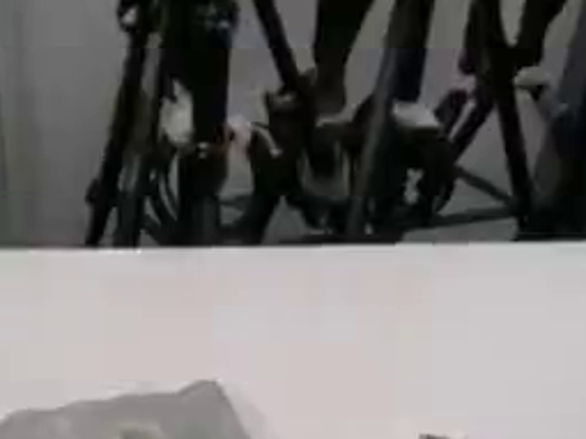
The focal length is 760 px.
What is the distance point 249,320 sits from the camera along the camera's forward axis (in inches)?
11.15

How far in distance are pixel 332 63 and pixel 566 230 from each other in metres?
0.392

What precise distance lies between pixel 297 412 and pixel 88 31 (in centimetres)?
102.9

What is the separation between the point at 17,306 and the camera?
0.914ft

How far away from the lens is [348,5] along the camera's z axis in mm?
845

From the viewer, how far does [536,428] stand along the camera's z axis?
0.242 metres

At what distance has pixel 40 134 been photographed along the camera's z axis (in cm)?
119.8

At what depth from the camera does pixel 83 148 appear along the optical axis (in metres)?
1.225

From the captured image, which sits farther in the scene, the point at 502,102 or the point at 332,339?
the point at 502,102

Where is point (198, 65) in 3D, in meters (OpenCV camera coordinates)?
(-0.087, -0.138, 0.708)

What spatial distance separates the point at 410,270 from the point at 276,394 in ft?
0.337

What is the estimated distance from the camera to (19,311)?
27.6 cm

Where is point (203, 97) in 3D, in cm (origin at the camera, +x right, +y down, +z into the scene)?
(-8.5, -11.2, 72.8)

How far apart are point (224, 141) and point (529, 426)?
56.1 centimetres

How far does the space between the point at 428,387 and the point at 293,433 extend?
0.054 meters

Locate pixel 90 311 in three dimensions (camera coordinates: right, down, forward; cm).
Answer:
(-7.6, 3.4, 27.9)

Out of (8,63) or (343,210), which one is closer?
(343,210)

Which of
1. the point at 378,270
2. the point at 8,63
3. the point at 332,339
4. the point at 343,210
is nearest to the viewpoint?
the point at 332,339

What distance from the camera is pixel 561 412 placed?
0.821 feet

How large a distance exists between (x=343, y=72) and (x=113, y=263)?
2.002 ft

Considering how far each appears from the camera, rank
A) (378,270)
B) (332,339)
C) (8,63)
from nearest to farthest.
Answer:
(332,339) < (378,270) < (8,63)

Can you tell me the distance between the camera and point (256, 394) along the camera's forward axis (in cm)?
24.5
